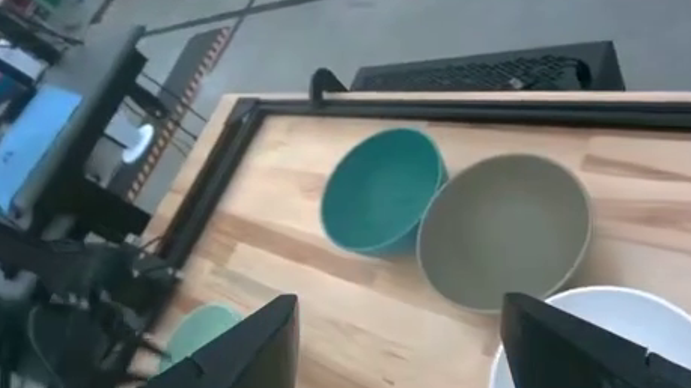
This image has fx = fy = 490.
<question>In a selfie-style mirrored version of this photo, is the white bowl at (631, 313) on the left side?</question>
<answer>Yes</answer>
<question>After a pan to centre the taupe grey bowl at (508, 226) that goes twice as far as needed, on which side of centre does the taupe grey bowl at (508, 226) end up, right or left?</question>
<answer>Left</answer>
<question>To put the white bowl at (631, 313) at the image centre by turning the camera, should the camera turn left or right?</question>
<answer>Right</answer>
